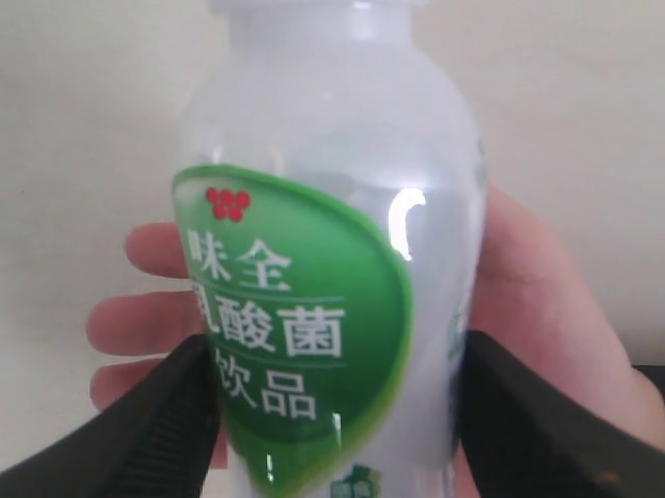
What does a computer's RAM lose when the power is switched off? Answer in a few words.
The data stored in it

What's the distance between the spot at pixel (x=326, y=309) and the bottle at (x=333, y=260)?
0.8 cm

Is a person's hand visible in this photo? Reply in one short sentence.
Yes, a person's hand is visible behind the bottle.

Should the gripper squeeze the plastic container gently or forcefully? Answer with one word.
Gently

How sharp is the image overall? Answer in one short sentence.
The image is somewhat soft and blurry, though the large printed characters are still readable.

